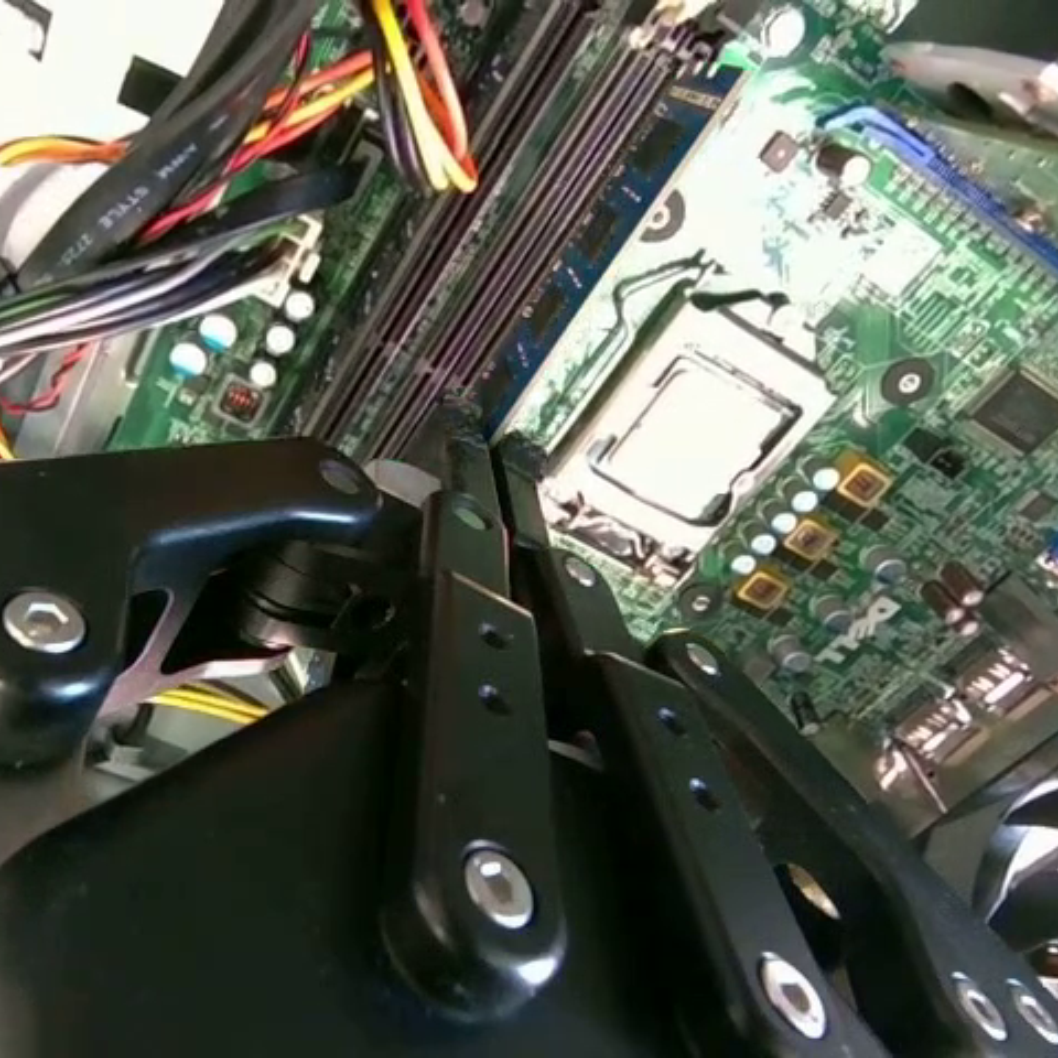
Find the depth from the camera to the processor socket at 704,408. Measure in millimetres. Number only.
199

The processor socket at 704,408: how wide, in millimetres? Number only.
56

